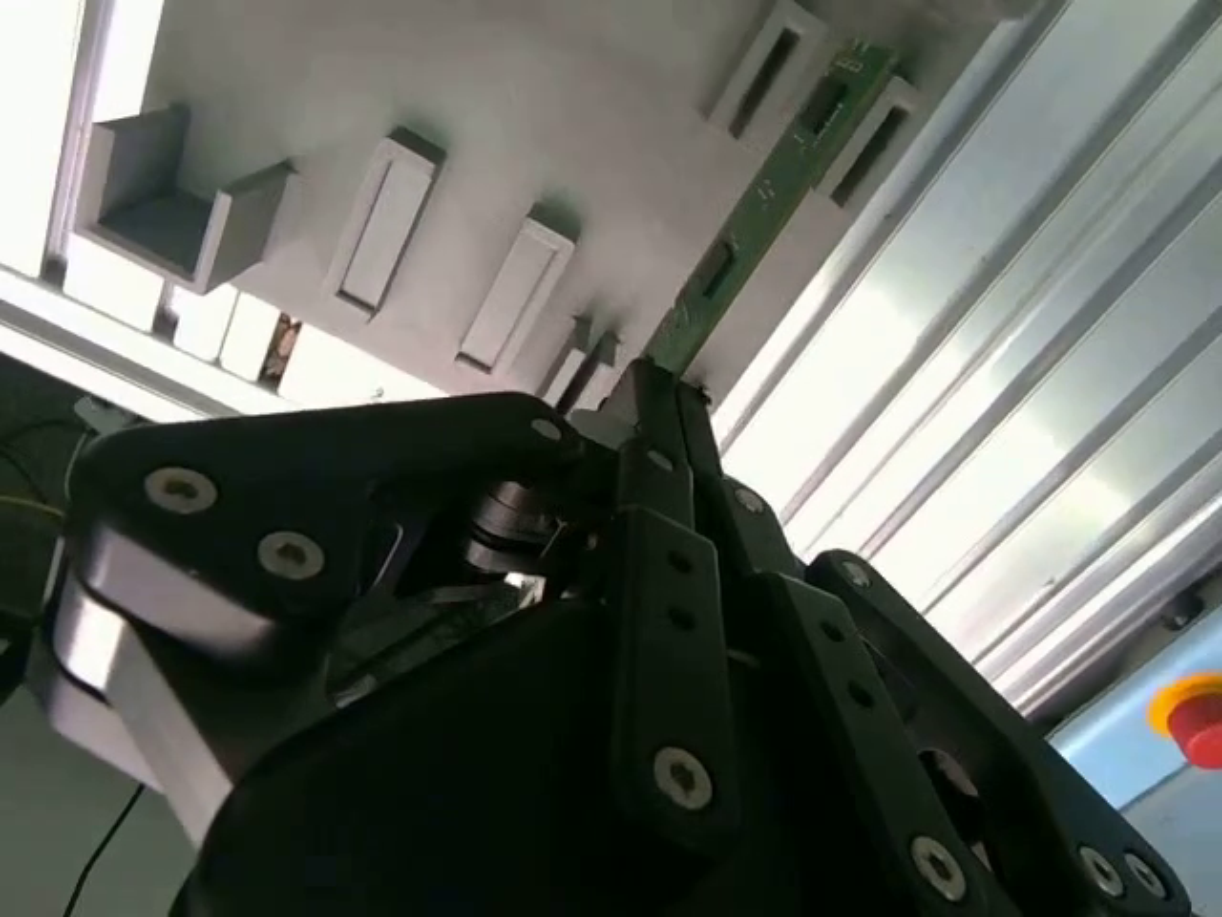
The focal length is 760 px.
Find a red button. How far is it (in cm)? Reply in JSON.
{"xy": [1194, 725], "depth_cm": 28.6}
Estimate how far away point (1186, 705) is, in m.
0.292
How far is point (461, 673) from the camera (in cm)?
7.4
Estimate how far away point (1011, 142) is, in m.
0.230
